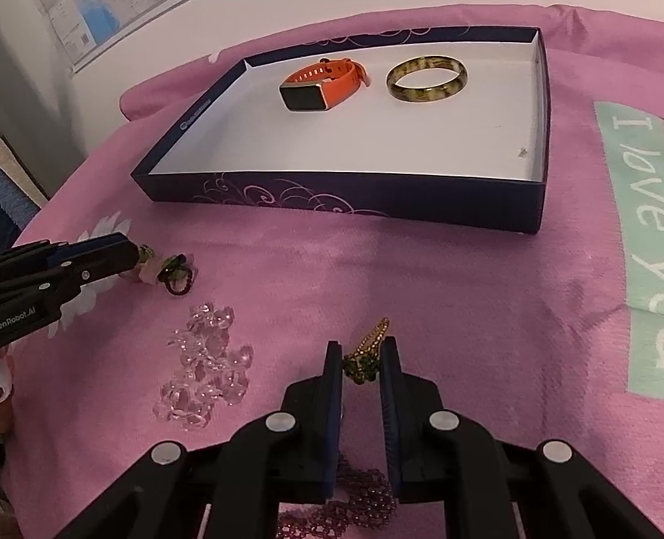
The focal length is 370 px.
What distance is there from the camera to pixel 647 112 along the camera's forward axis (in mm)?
162

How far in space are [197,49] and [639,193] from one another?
0.55m

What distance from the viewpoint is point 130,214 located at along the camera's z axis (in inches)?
11.55

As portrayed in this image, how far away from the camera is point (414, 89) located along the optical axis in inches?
9.01

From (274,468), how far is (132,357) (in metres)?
0.15

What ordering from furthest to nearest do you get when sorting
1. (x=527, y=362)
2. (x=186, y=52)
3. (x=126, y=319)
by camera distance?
(x=186, y=52) → (x=126, y=319) → (x=527, y=362)

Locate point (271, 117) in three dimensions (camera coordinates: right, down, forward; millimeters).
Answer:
(-53, -130, 294)

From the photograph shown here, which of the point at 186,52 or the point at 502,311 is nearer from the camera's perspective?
the point at 502,311

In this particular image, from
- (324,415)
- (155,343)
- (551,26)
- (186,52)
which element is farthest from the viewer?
(186,52)

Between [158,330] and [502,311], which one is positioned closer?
[502,311]

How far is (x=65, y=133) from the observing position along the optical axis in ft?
2.65

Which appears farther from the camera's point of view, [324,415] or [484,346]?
[484,346]

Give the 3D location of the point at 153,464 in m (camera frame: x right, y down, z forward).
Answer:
(-0.039, 0.041, 0.064)

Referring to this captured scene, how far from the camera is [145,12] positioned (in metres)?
0.41

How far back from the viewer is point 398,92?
241mm

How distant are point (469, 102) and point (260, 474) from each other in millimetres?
243

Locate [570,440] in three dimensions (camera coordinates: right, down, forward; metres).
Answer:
(0.077, 0.057, 0.094)

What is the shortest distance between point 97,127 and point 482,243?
0.91 m

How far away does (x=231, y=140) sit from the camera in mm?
295

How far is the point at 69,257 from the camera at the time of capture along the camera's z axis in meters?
0.18

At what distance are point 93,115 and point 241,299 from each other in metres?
0.81

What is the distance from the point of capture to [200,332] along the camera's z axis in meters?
0.18

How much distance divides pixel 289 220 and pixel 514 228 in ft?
0.40
